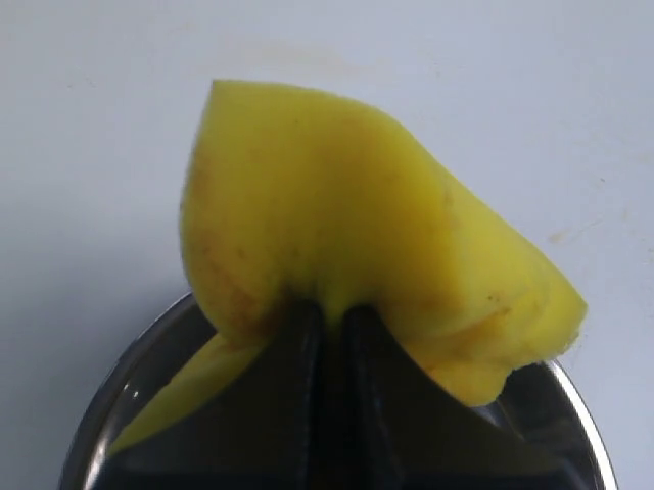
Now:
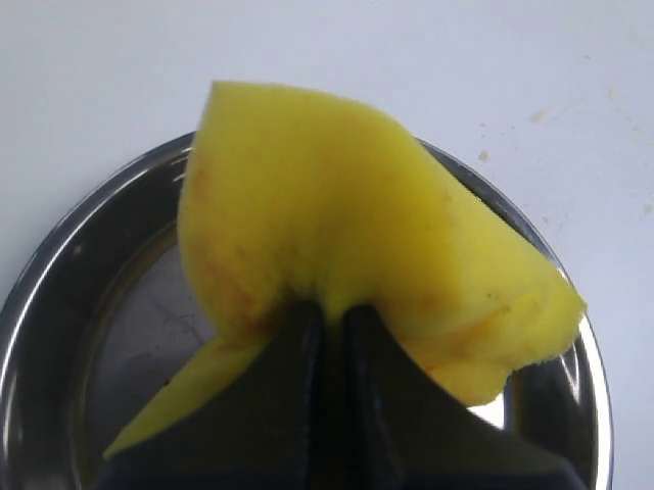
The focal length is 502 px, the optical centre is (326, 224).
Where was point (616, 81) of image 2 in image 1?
[631, 197]
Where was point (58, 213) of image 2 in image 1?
[122, 325]
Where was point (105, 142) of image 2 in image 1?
[165, 258]
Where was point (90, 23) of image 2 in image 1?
[156, 150]
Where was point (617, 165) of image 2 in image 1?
[634, 281]
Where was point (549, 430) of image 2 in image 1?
out of view
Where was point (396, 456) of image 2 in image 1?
on the gripper
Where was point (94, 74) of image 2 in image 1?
[158, 196]
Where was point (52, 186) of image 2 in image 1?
[118, 300]
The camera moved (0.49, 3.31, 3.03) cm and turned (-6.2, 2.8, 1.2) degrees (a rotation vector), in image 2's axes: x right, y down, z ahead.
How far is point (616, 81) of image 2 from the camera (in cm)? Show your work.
In image 1: (631, 197)
Lens distortion: small
Corrected for the turn = (631, 197) rotated by (6.2, -2.8, -1.2) degrees = (601, 137)
Shift in y = 137 - 81 = 56 px
Pixels from centre = 137 - 224 = -87 px
Depth = (focal length * move down - pixels from centre * move ahead) / shift = (502 * 3.31 - (-87) * 3.03) / 56 = (1661.62 - (-263.61)) / 56 = 1925.23 / 56 = 34.4 cm
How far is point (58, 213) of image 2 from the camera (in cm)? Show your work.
In image 1: (122, 325)
Lens distortion: small
Corrected for the turn = (122, 325) rotated by (6.2, -2.8, -1.2) degrees = (98, 275)
Shift in y = 275 - 213 = 62 px
Pixels from centre = 275 - 224 = 51 px
Depth = (focal length * move down - pixels from centre * move ahead) / shift = (502 * 3.31 - 51 * 3.03) / 62 = (1661.62 - 154.53) / 62 = 1507.09 / 62 = 24.3 cm
